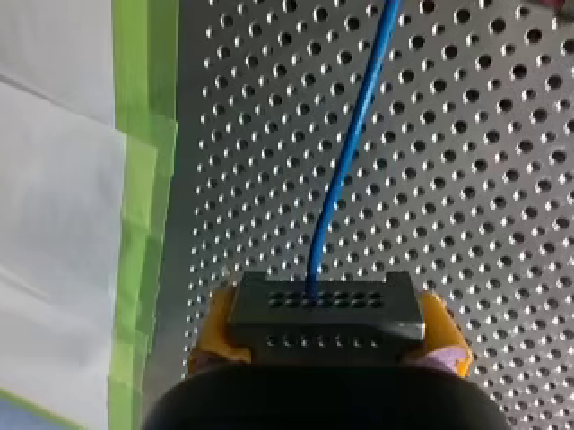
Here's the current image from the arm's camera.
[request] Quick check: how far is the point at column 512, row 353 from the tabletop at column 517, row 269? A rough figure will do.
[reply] 8 centimetres
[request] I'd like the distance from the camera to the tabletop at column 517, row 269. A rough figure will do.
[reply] 36 centimetres
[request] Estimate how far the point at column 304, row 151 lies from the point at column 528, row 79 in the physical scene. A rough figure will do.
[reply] 15 centimetres
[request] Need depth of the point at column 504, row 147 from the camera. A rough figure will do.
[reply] 33 centimetres
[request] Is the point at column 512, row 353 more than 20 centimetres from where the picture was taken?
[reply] yes
